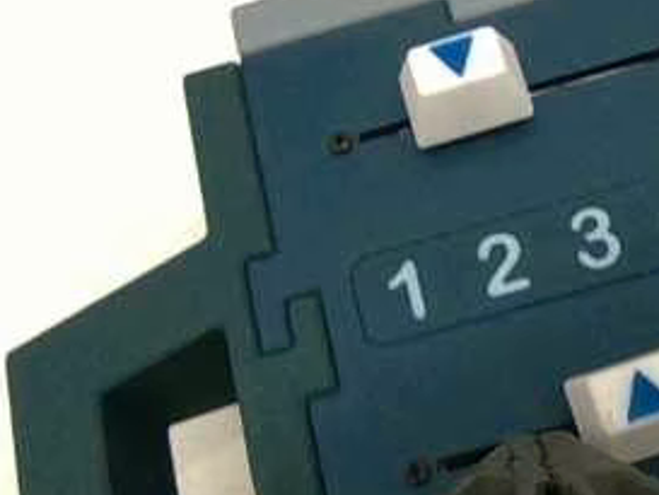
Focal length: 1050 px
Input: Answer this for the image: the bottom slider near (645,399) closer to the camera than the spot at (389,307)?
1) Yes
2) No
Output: 1
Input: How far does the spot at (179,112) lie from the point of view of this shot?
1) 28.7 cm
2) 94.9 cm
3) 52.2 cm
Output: 1
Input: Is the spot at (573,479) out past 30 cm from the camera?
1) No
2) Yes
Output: 1
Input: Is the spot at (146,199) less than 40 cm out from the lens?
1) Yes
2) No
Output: 1
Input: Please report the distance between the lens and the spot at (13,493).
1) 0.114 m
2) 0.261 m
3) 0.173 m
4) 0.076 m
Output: 2
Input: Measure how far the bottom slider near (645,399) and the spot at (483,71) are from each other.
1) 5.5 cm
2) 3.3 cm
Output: 1
